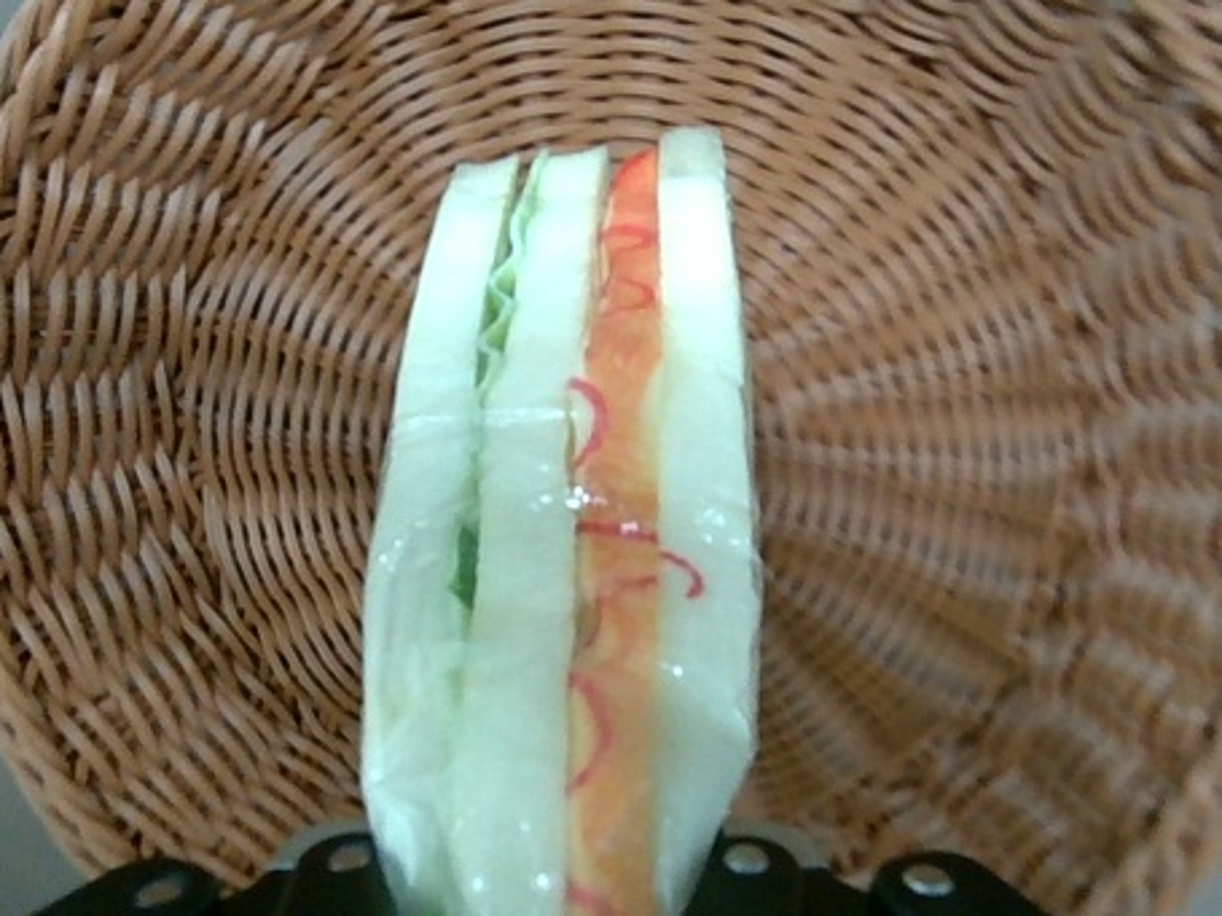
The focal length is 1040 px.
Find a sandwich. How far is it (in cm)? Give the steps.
Location: (570, 619)
Endpoints: (366, 596), (761, 603)
Size in the image = √((761 - 366)² + (603 - 596)²) = 395 px
Real size ≈ 5.0 cm
Depth = focal length · real size / size in the image = 1040 · 5.0 / 395 = 13.2 cm
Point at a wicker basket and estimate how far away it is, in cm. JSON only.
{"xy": [1064, 321], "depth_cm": 23.6}
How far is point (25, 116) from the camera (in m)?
0.20
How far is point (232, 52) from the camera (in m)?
0.22
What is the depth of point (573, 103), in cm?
23.5
